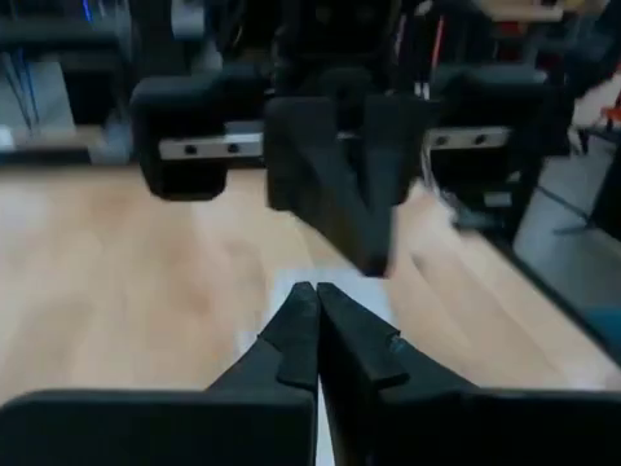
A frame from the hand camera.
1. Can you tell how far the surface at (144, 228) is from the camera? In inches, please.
16.7
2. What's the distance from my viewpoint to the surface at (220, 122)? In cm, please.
19.6
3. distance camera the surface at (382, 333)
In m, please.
0.078
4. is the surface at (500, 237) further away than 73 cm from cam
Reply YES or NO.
NO
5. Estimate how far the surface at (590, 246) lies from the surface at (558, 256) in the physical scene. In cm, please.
23.2
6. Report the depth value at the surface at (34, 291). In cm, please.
32.4
